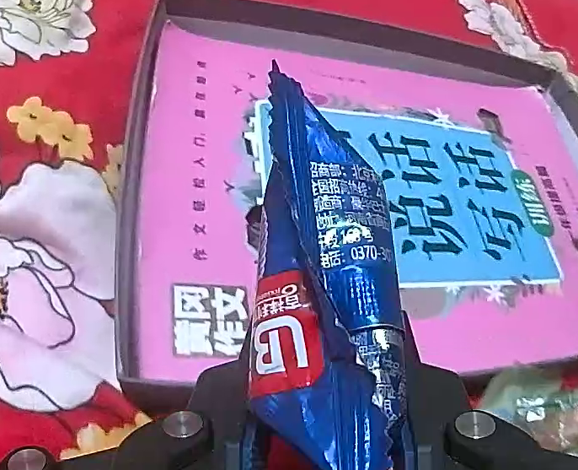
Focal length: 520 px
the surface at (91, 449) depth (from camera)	151 millimeters
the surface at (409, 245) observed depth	251 millimeters
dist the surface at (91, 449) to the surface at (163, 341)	53 millimeters
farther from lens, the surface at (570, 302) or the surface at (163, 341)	The surface at (570, 302)
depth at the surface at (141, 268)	205 millimeters
